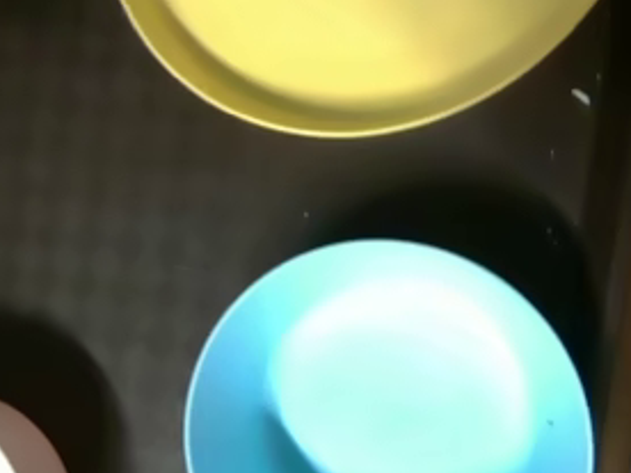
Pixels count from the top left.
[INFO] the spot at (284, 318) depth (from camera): 257 mm.
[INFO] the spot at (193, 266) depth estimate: 280 mm.
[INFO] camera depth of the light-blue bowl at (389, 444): 258 mm.
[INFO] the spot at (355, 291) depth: 259 mm.
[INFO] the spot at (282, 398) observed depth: 266 mm.
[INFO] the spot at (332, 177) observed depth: 270 mm.
